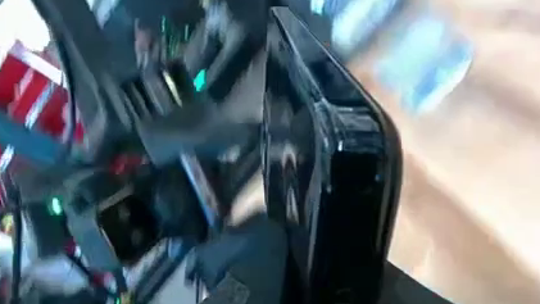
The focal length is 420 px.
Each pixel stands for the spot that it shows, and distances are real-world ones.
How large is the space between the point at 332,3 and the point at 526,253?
46.2cm

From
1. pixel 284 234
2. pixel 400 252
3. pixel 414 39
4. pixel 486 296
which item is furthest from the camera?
pixel 414 39

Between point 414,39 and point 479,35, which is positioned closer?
point 479,35

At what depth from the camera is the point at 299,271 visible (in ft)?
0.241

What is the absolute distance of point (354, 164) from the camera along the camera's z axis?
6.2 centimetres

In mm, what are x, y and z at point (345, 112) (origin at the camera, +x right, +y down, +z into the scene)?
(12, -7, 68)

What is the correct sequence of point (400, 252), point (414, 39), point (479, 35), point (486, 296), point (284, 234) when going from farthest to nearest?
point (414, 39) > point (479, 35) > point (400, 252) > point (486, 296) > point (284, 234)

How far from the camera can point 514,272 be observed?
0.782 ft

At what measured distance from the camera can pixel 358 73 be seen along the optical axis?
56.4cm

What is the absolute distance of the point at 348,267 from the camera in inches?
2.59

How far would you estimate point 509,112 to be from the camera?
30.9cm

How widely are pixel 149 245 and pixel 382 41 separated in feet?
1.327

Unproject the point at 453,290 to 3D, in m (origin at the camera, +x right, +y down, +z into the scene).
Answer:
(0.120, 0.091, 0.266)

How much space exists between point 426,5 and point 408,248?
32.9 centimetres

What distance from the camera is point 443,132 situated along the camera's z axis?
35.9cm

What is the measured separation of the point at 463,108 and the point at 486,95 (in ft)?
0.070

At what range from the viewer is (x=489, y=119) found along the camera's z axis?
0.322m

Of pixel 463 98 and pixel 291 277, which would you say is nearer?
pixel 291 277

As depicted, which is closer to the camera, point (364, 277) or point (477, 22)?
point (364, 277)

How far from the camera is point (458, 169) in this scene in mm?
320

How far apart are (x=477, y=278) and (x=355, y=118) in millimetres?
239

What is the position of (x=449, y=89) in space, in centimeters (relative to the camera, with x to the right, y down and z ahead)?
(16.7, -5.8, 38.5)

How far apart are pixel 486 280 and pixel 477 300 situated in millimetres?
14
